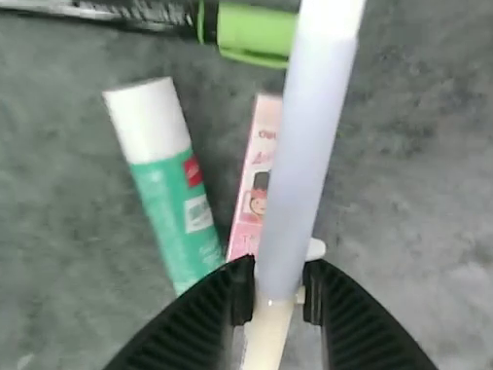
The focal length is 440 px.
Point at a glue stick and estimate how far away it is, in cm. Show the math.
Location: (172, 201)
Opposite edges: (139, 194), (200, 173)
Span in pixels = √((200 - 139)² + (194 - 173)²) = 65 px
Physical span ≈ 1.9 cm
Depth = focal length × physical span / span in pixels = 440 × 1.9 / 65 = 12.9 cm
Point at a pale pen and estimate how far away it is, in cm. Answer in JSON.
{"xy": [307, 133], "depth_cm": 10.1}
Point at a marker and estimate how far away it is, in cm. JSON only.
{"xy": [247, 32], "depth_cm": 12.9}
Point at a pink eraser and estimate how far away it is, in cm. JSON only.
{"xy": [263, 162], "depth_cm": 13.7}
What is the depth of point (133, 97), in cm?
12.5
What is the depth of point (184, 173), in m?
0.14
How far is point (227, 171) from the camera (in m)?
0.15
